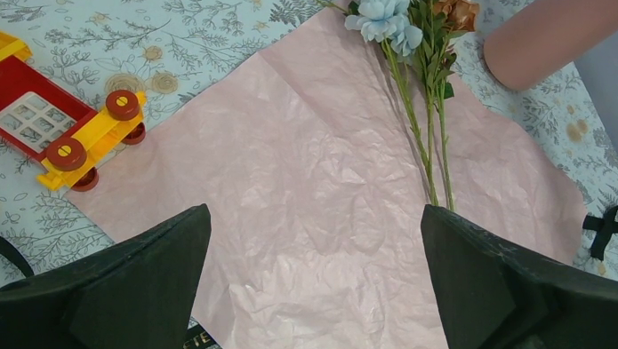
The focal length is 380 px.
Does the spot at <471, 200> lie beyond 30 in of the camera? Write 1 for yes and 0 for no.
0
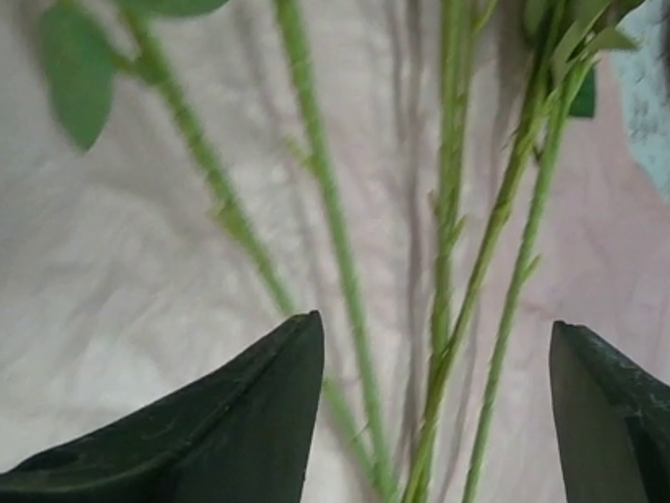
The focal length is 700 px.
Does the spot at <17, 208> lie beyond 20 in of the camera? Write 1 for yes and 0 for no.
0
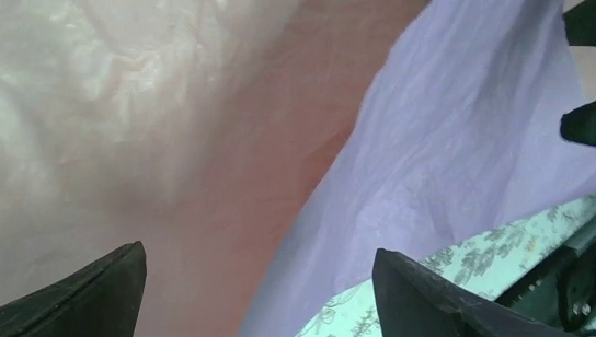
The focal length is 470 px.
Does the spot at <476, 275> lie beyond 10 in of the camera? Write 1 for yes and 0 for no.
1
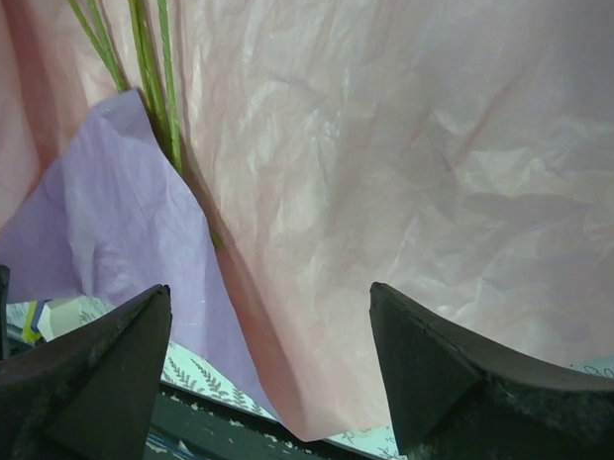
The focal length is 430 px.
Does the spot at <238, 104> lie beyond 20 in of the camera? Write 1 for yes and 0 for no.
0
